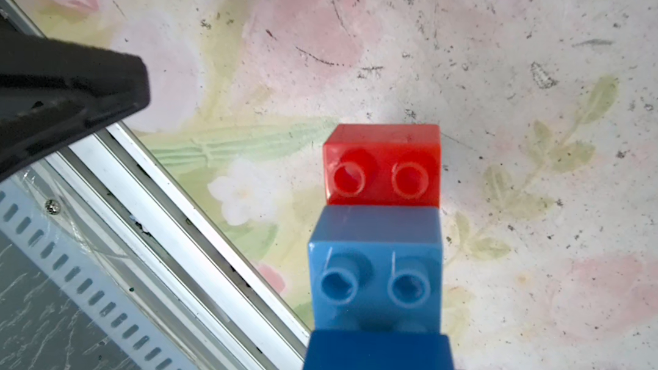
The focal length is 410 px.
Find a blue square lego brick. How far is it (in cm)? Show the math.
Pixel: (373, 248)
Edges: (309, 267), (441, 270)
Size in the image = √((441 - 309)² + (270 - 267)²) = 132 px
Physical size ≈ 3.1 cm
Depth = focal length · physical size / size in the image = 410 · 3.1 / 132 = 9.6 cm
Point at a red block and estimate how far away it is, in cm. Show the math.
Pixel: (382, 162)
Edges: (324, 164), (440, 165)
Size in the image = √((440 - 324)² + (165 - 164)²) = 116 px
Physical size ≈ 3.2 cm
Depth = focal length · physical size / size in the image = 410 · 3.2 / 116 = 11.3 cm
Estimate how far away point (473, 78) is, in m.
0.211
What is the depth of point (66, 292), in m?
0.293
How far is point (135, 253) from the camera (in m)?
0.278
